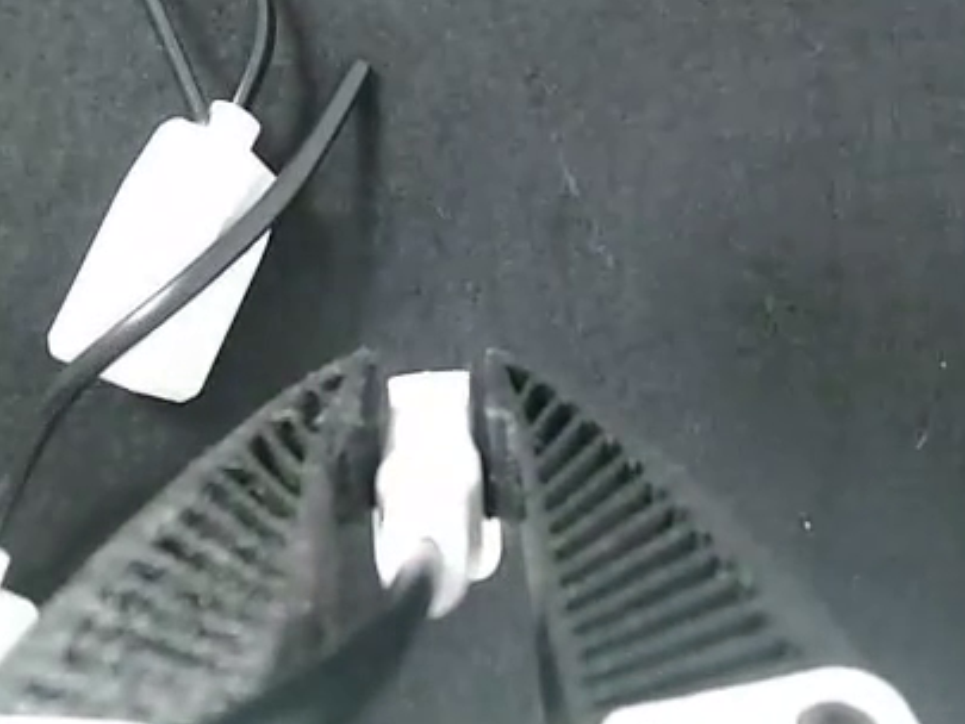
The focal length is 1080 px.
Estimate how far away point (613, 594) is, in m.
0.090
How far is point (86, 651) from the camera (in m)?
0.084
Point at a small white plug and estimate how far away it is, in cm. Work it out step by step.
Pixel: (427, 479)
Edges: (375, 498), (484, 491)
Size in pixels = √((484 − 375)² + (498 − 491)²) = 109 px
Physical size ≈ 1.2 cm
Depth = focal length × physical size ÷ size in pixels = 1080 × 1.2 ÷ 109 = 11.9 cm
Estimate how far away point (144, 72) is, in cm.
23.1
